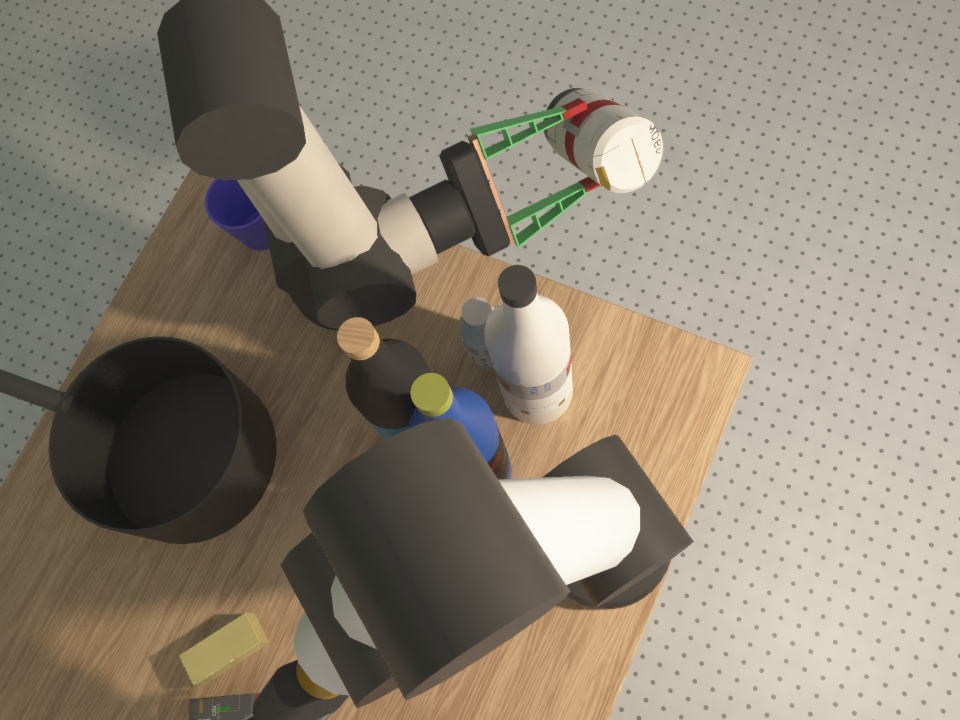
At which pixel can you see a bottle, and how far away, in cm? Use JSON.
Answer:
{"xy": [529, 349], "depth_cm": 79.3}

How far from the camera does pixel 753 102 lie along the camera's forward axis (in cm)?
178.8

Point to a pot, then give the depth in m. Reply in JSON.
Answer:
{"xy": [157, 441], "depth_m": 1.031}

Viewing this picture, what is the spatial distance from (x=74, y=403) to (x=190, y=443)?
0.13m

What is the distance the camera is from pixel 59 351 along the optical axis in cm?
179.0

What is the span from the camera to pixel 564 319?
82.2cm

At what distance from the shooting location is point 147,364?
1001 mm

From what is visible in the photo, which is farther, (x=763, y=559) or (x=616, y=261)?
(x=616, y=261)

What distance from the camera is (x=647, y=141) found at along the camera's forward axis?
86.7 centimetres

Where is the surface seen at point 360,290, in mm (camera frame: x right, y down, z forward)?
(-109, -63, 839)

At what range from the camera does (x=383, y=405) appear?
80.3 cm

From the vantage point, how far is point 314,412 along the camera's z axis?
3.362ft

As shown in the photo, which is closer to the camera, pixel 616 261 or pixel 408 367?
pixel 408 367

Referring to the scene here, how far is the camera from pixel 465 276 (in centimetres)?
105.6

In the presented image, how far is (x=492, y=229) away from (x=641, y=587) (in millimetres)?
378

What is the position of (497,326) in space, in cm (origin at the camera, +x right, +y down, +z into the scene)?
(1.5, -2.9, 79.8)

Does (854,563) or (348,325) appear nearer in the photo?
(348,325)

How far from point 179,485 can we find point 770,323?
42.43 inches

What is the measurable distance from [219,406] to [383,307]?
269 millimetres
